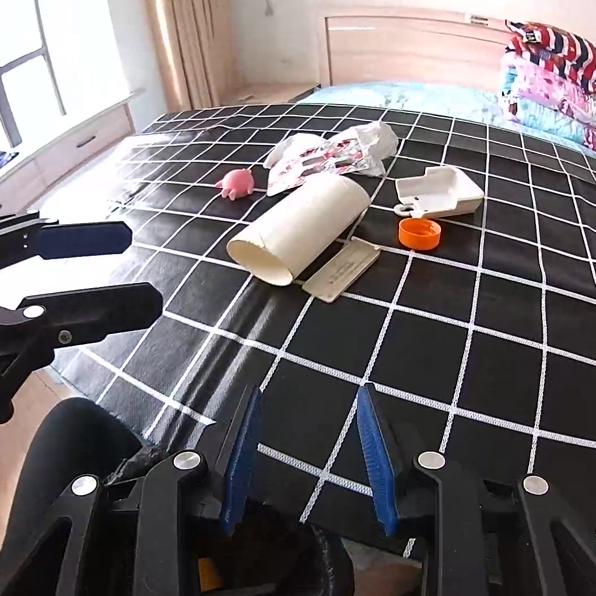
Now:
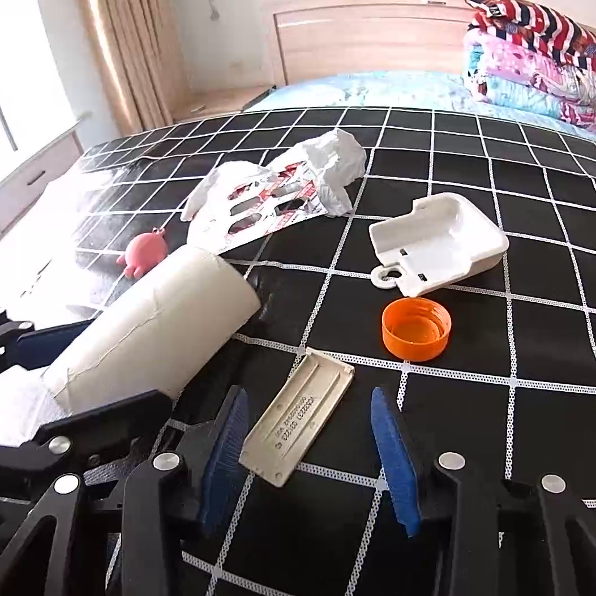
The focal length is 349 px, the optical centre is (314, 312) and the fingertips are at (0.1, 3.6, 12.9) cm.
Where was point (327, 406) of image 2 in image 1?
[362, 266]
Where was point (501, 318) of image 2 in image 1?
[476, 239]
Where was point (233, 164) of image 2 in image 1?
[303, 135]
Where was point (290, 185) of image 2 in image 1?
[345, 152]
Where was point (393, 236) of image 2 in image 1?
[410, 187]
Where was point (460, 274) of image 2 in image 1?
[450, 209]
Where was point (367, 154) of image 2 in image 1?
[399, 141]
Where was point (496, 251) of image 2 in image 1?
[475, 197]
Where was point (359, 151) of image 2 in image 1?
[394, 138]
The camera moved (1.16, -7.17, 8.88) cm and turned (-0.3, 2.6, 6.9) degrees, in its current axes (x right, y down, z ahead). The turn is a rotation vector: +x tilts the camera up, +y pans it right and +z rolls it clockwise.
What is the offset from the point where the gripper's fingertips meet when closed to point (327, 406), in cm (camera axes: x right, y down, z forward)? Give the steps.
Same point in image 1: (362, 266)
Lens distortion: small
Corrected for the turn = (362, 266) rotated by (0.3, -2.6, -6.9) degrees = (340, 260)
Disparity in y = 260 - 406 = -146 px
Pixels from centre = 260 - 312 = -52 px
Depth = (focal length * move down - pixels from centre * move ahead) / disparity = (349 * (-7.17) - (-52) * 8.88) / (-146) = (-2502.33 - (-461.76)) / (-146) = -2040.57 / (-146) = 14.0 cm
Right of the camera = (x - centre x) * depth / focal length = (327 - 314) * 14.0 / 349 = 0.5 cm
Down from the camera = (y - centre y) * depth / focal length = (406 - 312) * 14.0 / 349 = 3.8 cm
Offset = (right, down, depth) - fingertips = (0.5, 3.8, 14.0) - (0.1, 3.6, 12.9) = (0.4, 0.2, 1.1) cm
Between the fingers? maybe
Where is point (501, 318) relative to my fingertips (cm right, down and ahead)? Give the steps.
Same point in image 1: (476, 239)
Lens distortion: too large to triangulate
Estimated depth: about 15.1 cm
Right of the camera: about 9.0 cm
Down from the camera: about 0.3 cm
Offset = (right, down, depth) - fingertips = (9.0, 0.3, 15.1) - (0.1, 3.6, 12.9) = (8.9, -3.3, 2.2) cm
Between the fingers? no
